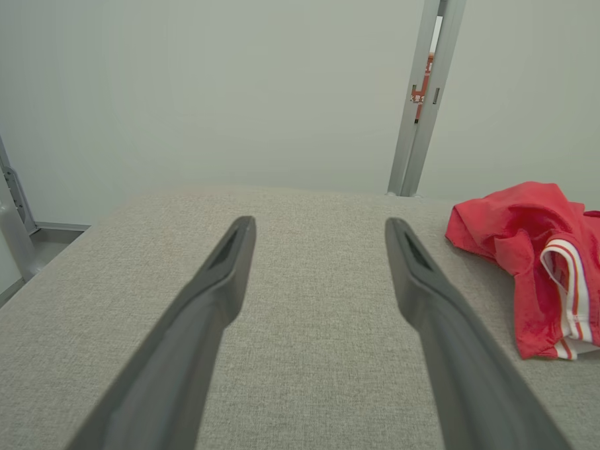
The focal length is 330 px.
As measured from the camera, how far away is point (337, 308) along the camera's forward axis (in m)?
0.281

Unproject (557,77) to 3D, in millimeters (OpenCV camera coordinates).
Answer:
(566, -324, 658)

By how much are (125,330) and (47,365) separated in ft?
0.174

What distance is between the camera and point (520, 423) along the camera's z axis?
0.050m

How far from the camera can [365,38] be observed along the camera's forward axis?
63.9 cm

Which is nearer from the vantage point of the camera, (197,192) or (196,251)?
(196,251)

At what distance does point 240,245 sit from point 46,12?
2.797ft

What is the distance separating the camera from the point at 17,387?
8.58 inches

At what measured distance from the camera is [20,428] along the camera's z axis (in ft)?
0.643

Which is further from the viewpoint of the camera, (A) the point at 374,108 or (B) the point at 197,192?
(A) the point at 374,108

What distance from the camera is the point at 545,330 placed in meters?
0.245

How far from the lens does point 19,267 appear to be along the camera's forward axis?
0.678 metres

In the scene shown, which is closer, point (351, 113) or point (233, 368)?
point (233, 368)

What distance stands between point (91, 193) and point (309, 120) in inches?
23.39

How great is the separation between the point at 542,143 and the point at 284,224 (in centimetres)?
71.4

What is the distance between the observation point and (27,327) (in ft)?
0.864

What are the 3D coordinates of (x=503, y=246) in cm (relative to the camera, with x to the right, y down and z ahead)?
(17.8, 1.9, 27.7)

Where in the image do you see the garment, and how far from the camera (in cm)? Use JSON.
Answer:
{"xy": [554, 267], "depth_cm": 23.6}
